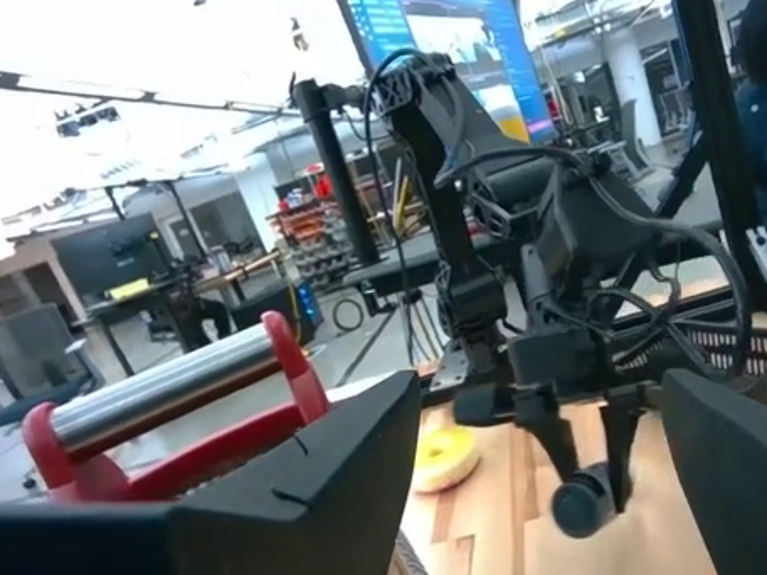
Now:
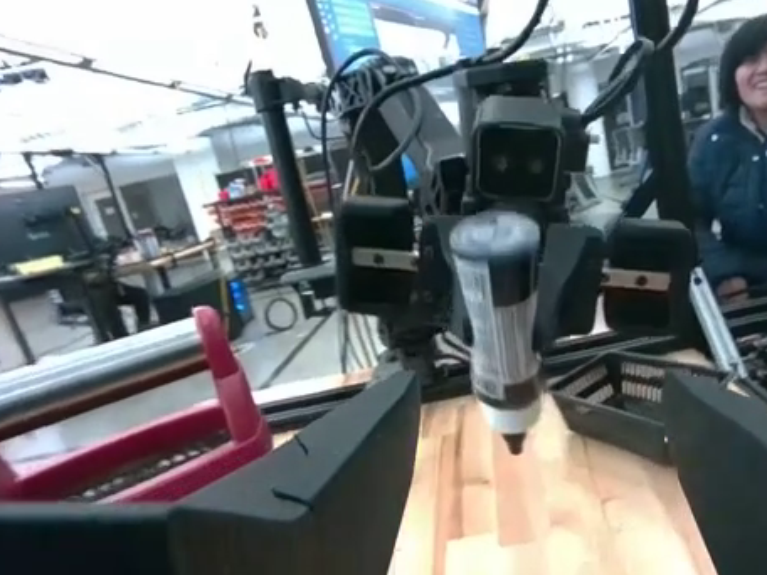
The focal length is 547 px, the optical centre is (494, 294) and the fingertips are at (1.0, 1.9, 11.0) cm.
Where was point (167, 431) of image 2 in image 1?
[250, 431]
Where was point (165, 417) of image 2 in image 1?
[248, 419]
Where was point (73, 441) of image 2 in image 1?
[173, 445]
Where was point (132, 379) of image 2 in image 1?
[214, 384]
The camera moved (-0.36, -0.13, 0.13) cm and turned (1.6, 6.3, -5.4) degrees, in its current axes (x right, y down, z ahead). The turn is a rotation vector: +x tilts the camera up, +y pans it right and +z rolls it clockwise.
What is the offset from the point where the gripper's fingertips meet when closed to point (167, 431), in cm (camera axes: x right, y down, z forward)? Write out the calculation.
Match in image 1: (250, 431)
Lens distortion: small
Corrected for the turn = (250, 431) rotated by (-1.6, -6.3, 5.4) degrees = (158, 428)
Parallax in x = 158 - 167 = -9 px, too small to triangulate
Estimated depth: about 27.4 cm
Right of the camera: about -16.6 cm
Down from the camera: about 7.0 cm
From the fingertips = (right, down, depth) - fingertips = (-16.6, 7.0, 27.4) - (1.0, 1.9, 11.0) = (-17.6, 5.1, 16.4) cm
Between the fingers? no
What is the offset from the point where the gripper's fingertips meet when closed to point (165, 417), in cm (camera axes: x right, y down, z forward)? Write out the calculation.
Match in image 1: (248, 419)
Lens distortion: small
Corrected for the turn = (248, 419) rotated by (-1.6, -6.3, 5.4) degrees = (157, 415)
Parallax in x = 157 - 165 = -8 px, too small to triangulate
Estimated depth: about 27.9 cm
Right of the camera: about -17.0 cm
Down from the camera: about 6.4 cm
From the fingertips = (right, down, depth) - fingertips = (-17.0, 6.4, 27.9) - (1.0, 1.9, 11.0) = (-18.0, 4.5, 16.9) cm
Between the fingers? no
